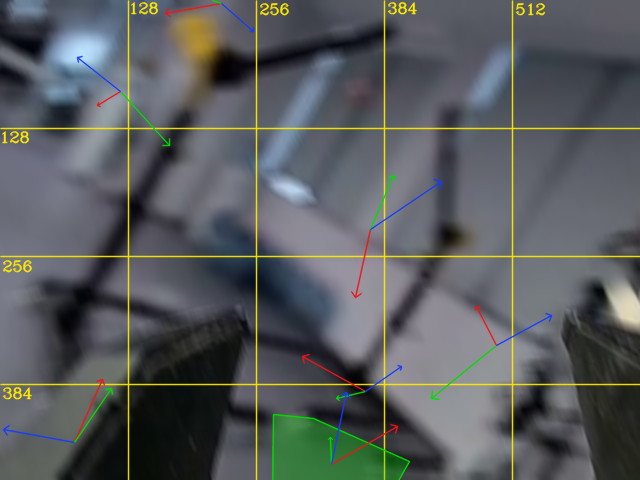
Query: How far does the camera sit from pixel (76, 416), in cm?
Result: Pixel (76, 416) sits about 6.5 cm away.
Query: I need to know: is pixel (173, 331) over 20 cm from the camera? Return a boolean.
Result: False
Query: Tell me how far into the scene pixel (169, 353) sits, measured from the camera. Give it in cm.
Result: It's roughly 7.8 cm from the lens.
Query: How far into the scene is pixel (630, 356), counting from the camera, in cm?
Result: Looks like 6.8 cm.
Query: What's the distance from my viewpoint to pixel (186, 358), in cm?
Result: Roughly 8.0 cm from the viewpoint.
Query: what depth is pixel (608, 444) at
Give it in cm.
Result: Pixel (608, 444) sits about 7.4 cm away.
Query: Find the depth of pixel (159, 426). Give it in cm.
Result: Approximately 7.2 cm.
